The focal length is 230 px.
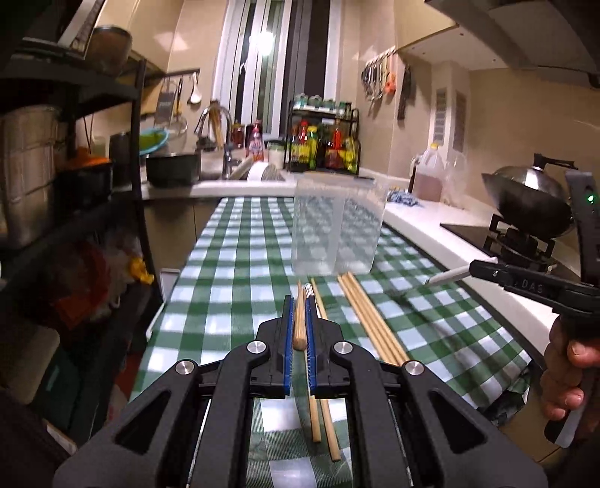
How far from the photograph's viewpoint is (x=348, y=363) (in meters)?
0.07

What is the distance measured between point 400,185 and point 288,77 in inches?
38.27

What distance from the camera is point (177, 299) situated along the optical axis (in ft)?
0.91

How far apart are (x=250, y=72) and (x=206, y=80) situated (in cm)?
28.9

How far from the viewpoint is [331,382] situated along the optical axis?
66 mm

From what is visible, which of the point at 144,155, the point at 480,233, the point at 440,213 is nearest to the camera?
the point at 480,233

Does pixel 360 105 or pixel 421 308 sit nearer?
pixel 421 308

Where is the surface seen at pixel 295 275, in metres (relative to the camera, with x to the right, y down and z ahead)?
(-0.008, 0.051, 0.366)

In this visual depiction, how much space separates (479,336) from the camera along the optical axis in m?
0.23

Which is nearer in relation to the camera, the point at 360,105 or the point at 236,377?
the point at 236,377

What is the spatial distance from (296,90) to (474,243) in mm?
1336

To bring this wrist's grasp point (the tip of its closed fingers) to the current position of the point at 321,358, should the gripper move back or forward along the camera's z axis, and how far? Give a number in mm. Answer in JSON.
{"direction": "back", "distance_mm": 54}

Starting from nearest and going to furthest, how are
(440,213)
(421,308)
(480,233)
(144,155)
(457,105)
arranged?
1. (421,308)
2. (480,233)
3. (440,213)
4. (457,105)
5. (144,155)

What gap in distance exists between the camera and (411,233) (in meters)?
0.50

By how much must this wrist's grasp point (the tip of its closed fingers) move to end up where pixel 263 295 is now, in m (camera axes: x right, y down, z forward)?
(-0.052, 0.037, 0.181)

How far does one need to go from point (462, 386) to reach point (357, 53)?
1.67 meters

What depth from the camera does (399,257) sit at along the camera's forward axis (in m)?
0.46

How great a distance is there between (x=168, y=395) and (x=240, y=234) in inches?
18.24

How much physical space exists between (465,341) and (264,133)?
143.0 centimetres

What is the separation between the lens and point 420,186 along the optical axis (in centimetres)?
84.2

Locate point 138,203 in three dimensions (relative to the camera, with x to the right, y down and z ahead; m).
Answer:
(-0.596, -0.148, 0.687)

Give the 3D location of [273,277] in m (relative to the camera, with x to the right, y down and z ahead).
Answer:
(-0.042, 0.053, 0.353)

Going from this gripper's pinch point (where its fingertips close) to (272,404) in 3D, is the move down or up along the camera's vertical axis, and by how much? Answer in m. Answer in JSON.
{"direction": "down", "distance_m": 0.104}

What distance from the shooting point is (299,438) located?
13.5 cm

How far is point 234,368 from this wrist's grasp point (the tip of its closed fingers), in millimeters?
68

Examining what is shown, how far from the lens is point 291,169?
1.20 meters

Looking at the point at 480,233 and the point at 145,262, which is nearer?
the point at 480,233
